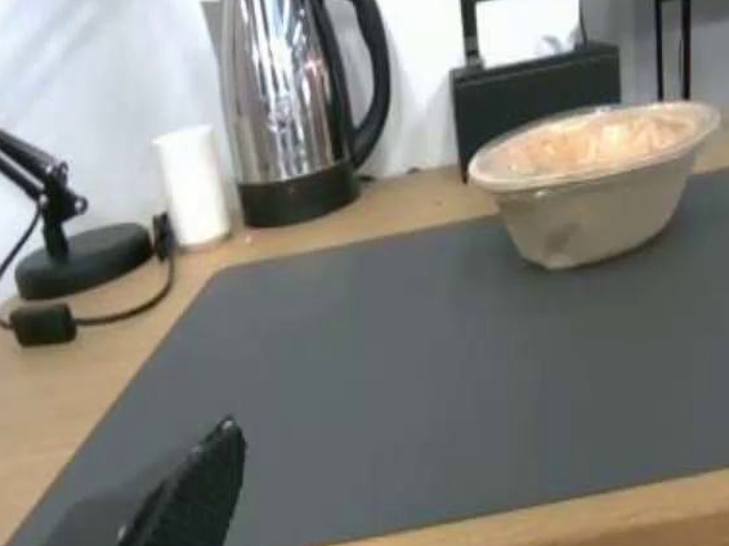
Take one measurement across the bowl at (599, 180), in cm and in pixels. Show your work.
True span: about 15.2 cm
Edges: (499, 214), (705, 146)
Apparent span = sqrt((705 - 499)^2 + (214 - 146)^2) = 217 px
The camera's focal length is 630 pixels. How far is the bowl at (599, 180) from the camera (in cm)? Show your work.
Depth = focal length * true span / apparent span = 630 * 15.2 / 217 = 44.1 cm
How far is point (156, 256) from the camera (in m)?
0.716
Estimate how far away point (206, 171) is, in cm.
70.0
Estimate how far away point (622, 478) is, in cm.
27.1
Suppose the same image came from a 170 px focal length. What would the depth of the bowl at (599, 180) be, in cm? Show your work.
Depth = focal length * true span / apparent span = 170 * 15.2 / 217 = 11.9 cm
